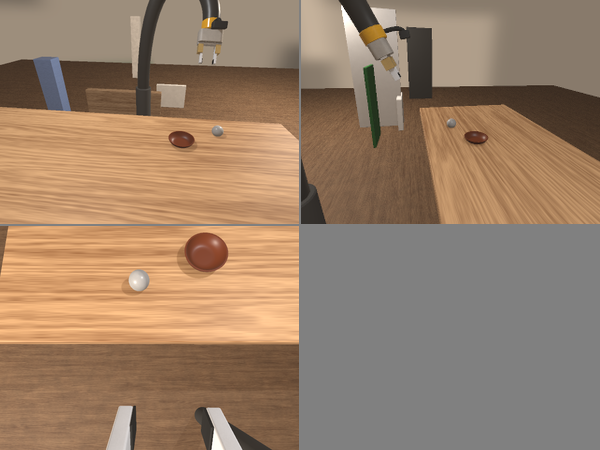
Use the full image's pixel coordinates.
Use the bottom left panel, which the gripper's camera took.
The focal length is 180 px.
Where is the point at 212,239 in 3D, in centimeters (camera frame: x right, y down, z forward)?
(12.9, -20.1, 36.9)

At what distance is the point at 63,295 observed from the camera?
14.15 inches

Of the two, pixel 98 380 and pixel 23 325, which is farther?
pixel 98 380

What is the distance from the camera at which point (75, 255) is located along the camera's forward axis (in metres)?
0.376

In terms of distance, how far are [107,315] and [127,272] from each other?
0.099m

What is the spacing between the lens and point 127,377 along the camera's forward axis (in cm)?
105.0

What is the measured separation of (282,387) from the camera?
1.046m

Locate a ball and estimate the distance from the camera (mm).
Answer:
(138,280), 326 mm

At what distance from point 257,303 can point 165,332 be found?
7.65 inches

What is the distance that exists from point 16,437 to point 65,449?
0.906 feet

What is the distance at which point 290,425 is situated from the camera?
1009mm

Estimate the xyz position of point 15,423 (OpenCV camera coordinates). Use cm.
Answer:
(-74.2, 47.5, 99.9)

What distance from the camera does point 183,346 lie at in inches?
42.73

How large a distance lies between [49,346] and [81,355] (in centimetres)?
19.8

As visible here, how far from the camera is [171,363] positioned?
1.066 m

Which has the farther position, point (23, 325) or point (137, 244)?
point (137, 244)

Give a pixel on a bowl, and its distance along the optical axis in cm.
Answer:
(206, 252), 37.5 cm

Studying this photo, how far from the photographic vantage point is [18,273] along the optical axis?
0.367 m

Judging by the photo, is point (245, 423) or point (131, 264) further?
point (245, 423)
